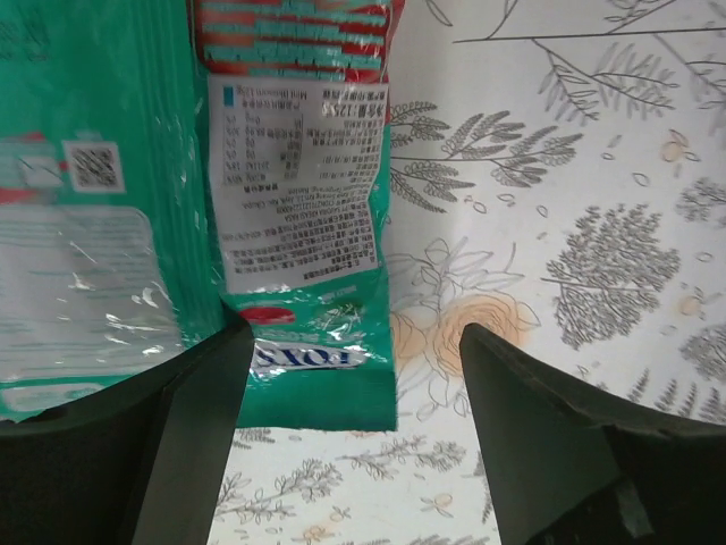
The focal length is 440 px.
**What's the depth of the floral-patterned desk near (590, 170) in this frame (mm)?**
~160 millimetres.

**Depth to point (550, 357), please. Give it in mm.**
~191 millimetres.

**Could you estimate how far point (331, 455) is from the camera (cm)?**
~19.2 centimetres.

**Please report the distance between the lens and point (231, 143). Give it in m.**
~0.110 metres.

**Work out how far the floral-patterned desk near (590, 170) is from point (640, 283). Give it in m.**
~0.058 metres.

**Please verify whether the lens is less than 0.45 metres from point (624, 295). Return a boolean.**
True

